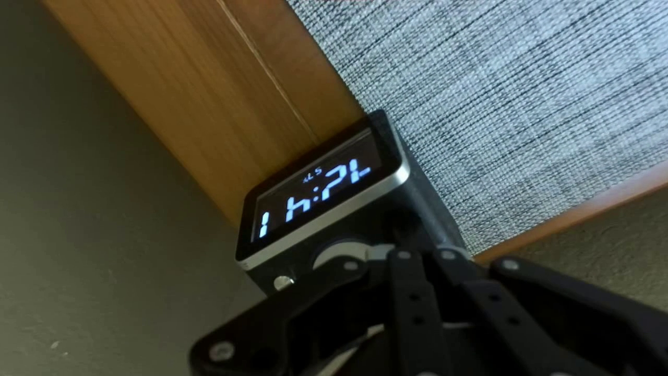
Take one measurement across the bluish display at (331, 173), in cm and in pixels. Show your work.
Actual span: about 7.9 cm
Endpoints: (254, 221), (376, 147)
Span in the image = sqrt((376 - 254)^2 + (221 - 147)^2) = 143 px
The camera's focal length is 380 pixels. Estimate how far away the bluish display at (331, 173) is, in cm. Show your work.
Distance = focal length * actual span / span in the image = 380 * 7.9 / 143 = 21.0 cm
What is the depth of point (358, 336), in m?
0.122
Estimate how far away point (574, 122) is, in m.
0.212
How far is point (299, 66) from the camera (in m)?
0.209
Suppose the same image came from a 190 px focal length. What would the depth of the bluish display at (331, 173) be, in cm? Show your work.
Distance = focal length * actual span / span in the image = 190 * 7.9 / 143 = 10.5 cm
